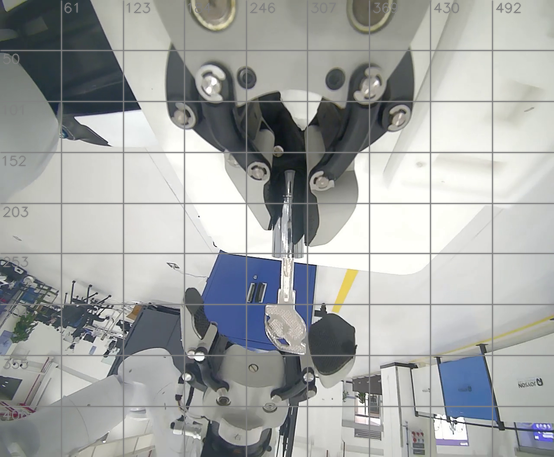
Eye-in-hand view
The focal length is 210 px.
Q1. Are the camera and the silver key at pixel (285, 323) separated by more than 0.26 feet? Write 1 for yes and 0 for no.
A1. 1

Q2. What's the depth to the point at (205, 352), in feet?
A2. about 0.5 feet

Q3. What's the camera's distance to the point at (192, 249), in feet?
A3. about 7.1 feet

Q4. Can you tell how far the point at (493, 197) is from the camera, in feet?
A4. about 1.0 feet

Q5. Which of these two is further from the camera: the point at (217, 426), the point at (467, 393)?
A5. the point at (467, 393)

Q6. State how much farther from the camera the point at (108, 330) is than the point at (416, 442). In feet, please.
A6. about 3.6 feet

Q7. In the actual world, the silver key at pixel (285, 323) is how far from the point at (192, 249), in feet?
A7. about 7.5 feet

